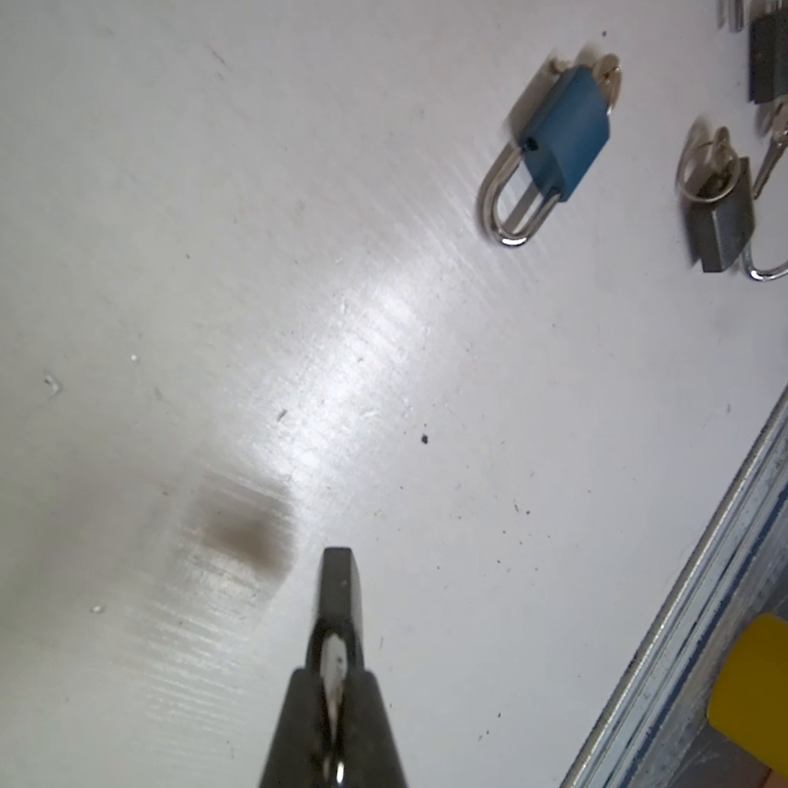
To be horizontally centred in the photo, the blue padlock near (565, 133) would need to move left.
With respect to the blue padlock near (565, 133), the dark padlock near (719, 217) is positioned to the right in the frame.
